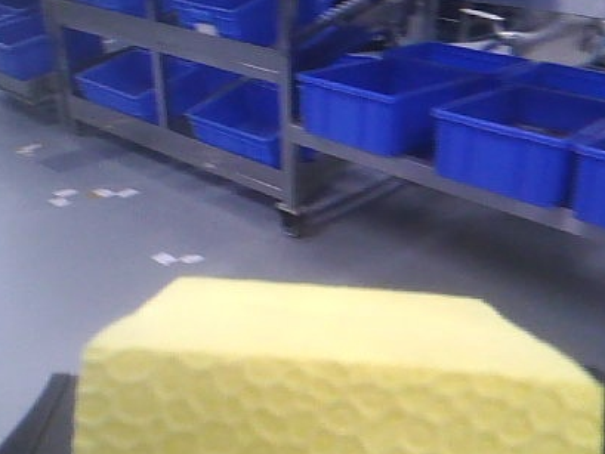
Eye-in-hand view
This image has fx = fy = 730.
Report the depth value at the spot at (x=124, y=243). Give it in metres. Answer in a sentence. Measured from the camera, the spot at (x=124, y=243) is 2.358 metres away.
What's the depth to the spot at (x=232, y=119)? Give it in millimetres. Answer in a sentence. The camera sees the spot at (x=232, y=119) at a depth of 2767 millimetres.
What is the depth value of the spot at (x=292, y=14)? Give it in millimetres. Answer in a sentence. From the viewpoint of this photo, the spot at (x=292, y=14) is 2094 millimetres away.
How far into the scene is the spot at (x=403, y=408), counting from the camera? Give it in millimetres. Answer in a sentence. The spot at (x=403, y=408) is at a depth of 78 millimetres.
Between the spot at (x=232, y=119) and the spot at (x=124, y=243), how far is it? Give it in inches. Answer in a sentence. The Euclidean distance from the spot at (x=124, y=243) to the spot at (x=232, y=119) measures 27.1 inches.
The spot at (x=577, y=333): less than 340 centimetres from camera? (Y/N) Y
